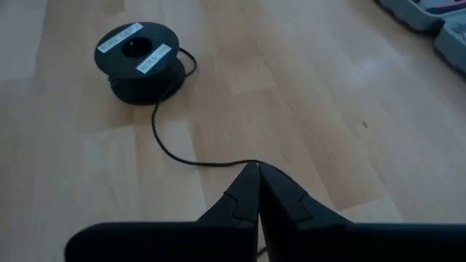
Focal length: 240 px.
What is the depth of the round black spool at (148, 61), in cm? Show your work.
True span ≈ 5.5 cm
Endpoints: (103, 71), (176, 56)
Span in pixels = sqrt((176 - 103)^2 + (71 - 56)^2) = 75 px
Distance = focal length * true span / span in pixels = 240 * 5.5 / 75 = 17.6 cm
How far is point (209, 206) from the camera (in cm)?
16.3
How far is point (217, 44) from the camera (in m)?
0.245
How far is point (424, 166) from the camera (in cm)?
18.5
